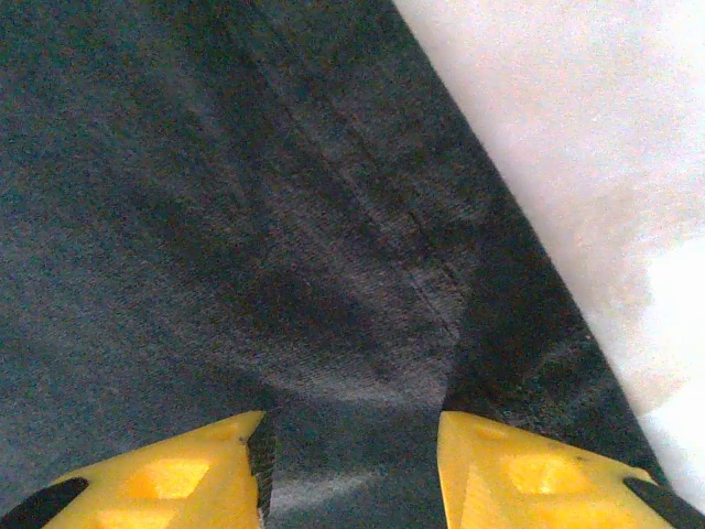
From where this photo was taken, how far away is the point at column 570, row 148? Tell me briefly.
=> The depth of the point at column 570, row 148 is 2.6 in.
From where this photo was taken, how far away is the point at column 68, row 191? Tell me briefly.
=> The depth of the point at column 68, row 191 is 3.5 in.
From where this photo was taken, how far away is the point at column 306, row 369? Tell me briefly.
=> The depth of the point at column 306, row 369 is 3.8 in.
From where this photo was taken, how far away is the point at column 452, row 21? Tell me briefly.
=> The depth of the point at column 452, row 21 is 2.5 in.
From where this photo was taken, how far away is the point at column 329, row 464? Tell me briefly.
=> The depth of the point at column 329, row 464 is 4.3 in.
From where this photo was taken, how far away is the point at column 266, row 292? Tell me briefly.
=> The depth of the point at column 266, row 292 is 3.5 in.
